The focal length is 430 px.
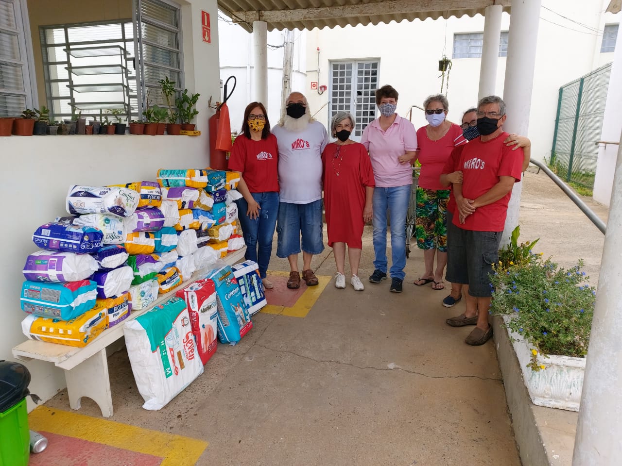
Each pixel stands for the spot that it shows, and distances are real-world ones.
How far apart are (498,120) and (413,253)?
2.93 metres

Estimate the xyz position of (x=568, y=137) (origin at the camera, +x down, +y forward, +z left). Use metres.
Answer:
(-2.36, 10.49, -6.34)

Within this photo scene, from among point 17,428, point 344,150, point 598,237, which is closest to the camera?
point 17,428

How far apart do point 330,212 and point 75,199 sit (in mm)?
2225

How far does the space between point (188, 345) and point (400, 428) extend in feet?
4.44

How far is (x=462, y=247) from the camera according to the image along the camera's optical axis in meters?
3.20

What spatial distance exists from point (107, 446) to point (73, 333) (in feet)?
2.01

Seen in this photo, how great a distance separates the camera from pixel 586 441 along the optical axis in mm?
1315

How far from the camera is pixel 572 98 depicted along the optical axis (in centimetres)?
1038

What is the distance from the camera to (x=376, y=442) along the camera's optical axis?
221 cm

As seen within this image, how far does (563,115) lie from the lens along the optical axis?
11008mm

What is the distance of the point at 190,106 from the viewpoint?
12.2ft

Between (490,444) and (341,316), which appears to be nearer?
(490,444)

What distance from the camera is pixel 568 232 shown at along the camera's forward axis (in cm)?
623

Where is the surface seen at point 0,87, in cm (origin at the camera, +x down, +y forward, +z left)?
(-85, 249, 181)

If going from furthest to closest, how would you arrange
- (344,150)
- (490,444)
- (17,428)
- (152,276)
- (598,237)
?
(598,237) > (344,150) > (152,276) > (490,444) > (17,428)

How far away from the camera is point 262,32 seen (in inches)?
259

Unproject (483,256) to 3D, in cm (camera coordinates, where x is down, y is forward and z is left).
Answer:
(16, 296, -120)

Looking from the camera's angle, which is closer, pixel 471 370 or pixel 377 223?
pixel 471 370

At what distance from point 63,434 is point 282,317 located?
5.89 feet

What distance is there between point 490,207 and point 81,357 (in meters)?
2.60

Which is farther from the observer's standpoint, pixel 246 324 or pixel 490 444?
pixel 246 324

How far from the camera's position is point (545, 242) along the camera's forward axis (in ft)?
18.7
